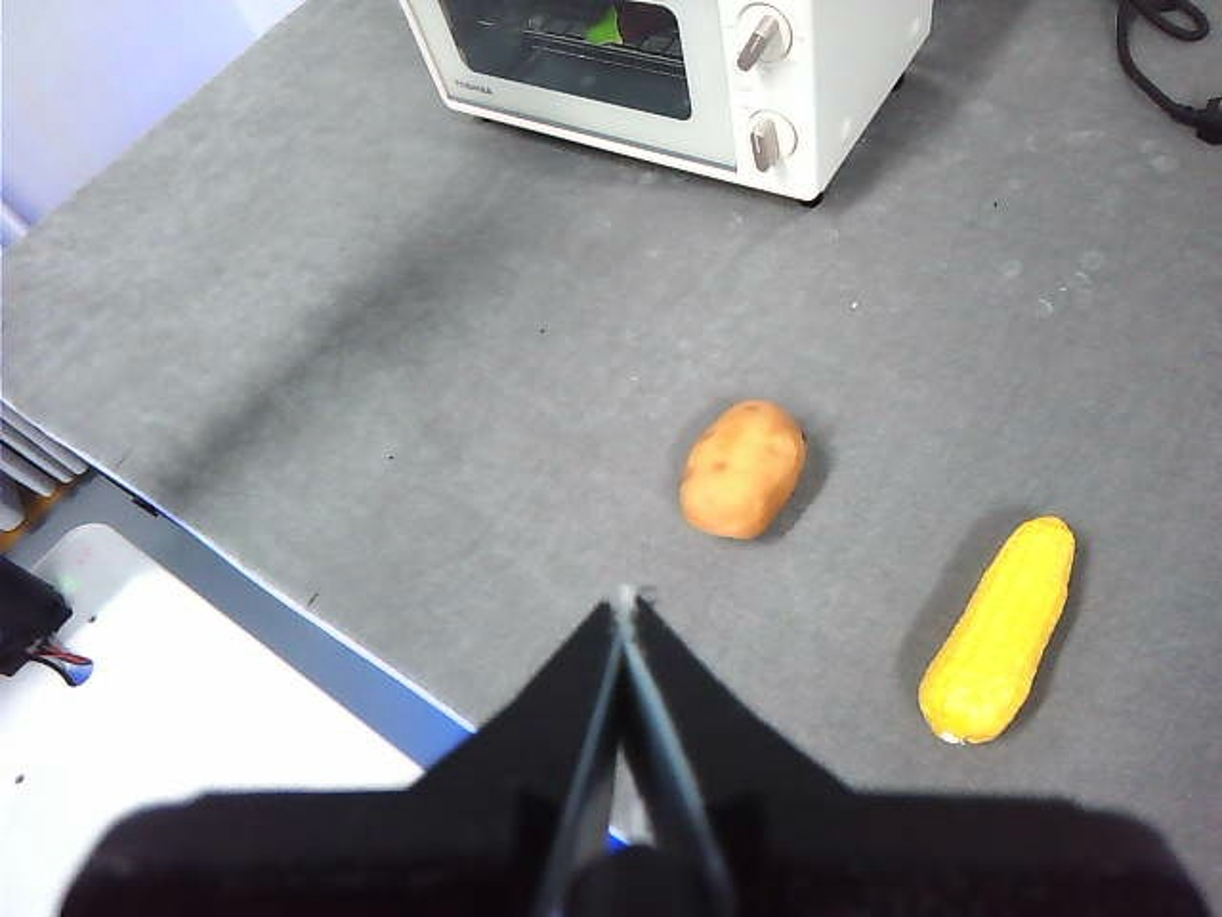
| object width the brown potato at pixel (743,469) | 6.4 cm |
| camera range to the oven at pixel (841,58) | 56.6 cm |
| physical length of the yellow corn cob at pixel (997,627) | 13.0 cm |
